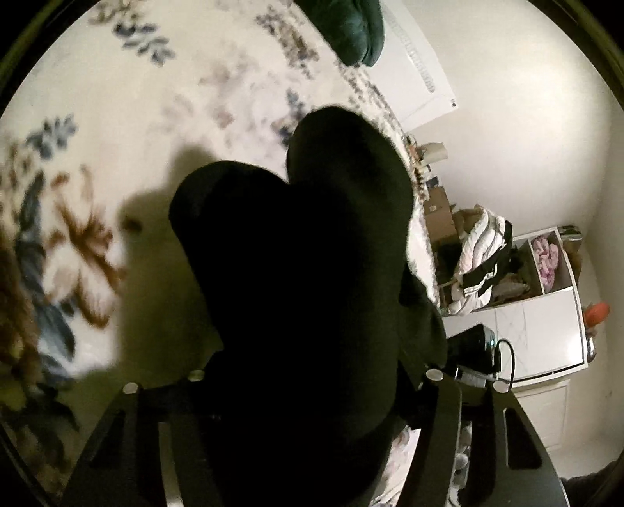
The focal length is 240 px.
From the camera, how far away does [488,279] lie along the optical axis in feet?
5.24

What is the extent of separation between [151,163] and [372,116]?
29.16 inches

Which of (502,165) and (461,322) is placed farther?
(461,322)

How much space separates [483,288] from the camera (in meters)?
1.59

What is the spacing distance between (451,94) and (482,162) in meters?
0.71

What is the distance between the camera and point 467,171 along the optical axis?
1.68m

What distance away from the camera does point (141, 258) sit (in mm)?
115

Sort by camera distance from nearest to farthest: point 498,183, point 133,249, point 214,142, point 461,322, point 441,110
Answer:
point 133,249 < point 214,142 < point 441,110 < point 498,183 < point 461,322

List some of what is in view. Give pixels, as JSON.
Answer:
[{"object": "dark green cushion", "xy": [351, 31]}, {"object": "floral blanket", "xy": [116, 116]}, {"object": "black garment", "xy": [296, 273]}]

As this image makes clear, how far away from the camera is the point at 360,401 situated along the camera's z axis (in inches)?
2.91

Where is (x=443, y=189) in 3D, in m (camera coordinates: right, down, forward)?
(1.124, -0.652, 1.753)

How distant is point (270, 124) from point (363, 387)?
26.2cm

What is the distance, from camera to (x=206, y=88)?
0.541 ft

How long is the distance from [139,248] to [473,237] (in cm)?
209.2

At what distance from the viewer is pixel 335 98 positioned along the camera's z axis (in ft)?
1.35

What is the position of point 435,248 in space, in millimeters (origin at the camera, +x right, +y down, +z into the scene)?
(1145, -162, 2014)

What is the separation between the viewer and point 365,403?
0.241 ft
